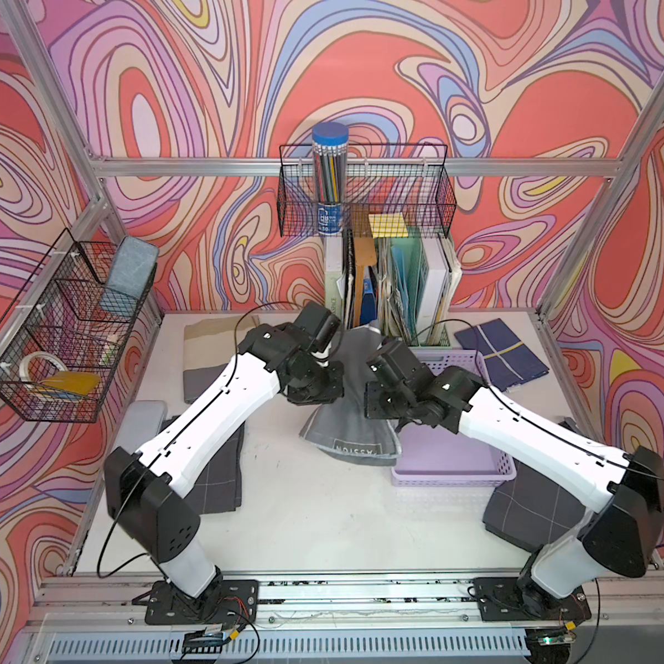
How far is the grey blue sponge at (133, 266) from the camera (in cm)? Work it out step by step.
Edge pixels: (124, 293), (142, 239)
Real size ~ 11.5 cm
Apparent size = sqrt((142 - 124)**2 + (293 - 239)**2) = 57 px
Focal length ~ 410 px
Depth = focal length * real size / apparent size = 410 * 11.5 / 57 = 82.7 cm
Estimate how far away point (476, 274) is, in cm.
117.2
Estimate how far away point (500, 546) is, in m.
0.813
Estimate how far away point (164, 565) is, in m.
0.465
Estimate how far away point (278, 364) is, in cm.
51.7
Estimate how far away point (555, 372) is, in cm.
110.1
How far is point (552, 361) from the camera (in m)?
1.137
